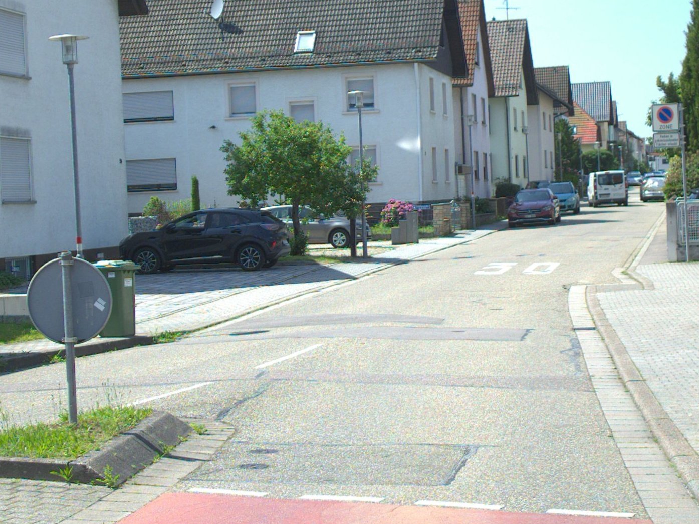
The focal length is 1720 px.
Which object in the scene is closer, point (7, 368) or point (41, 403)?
point (41, 403)

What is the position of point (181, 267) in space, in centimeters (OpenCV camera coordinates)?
(-426, 13, 4331)

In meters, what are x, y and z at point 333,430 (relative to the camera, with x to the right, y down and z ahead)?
(-0.12, 1.29, 13.27)

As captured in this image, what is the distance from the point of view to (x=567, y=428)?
13.4m

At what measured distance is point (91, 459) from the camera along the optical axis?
1075cm

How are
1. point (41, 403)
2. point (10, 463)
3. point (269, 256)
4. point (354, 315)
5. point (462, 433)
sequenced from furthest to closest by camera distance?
point (269, 256) > point (354, 315) > point (41, 403) > point (462, 433) > point (10, 463)

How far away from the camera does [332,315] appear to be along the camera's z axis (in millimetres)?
27267

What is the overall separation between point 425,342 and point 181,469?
395 inches

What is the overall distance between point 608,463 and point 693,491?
1.29 m

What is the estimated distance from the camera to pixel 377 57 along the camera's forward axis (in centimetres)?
6758

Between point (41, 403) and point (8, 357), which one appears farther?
point (8, 357)

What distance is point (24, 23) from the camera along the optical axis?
126 feet

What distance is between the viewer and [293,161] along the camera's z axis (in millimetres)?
44570

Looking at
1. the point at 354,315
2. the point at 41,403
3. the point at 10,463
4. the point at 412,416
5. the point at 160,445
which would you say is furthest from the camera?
the point at 354,315

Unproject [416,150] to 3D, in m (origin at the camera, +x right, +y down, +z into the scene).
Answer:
(2.63, -4.38, 67.73)

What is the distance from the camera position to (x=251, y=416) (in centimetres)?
1397

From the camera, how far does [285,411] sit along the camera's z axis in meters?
14.4

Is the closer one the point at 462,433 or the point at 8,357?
the point at 462,433

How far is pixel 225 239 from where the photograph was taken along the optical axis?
1624 inches

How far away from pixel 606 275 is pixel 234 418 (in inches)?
877

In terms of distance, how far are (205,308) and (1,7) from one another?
10.4m

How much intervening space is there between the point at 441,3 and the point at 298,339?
4854cm

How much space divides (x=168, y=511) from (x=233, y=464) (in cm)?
199
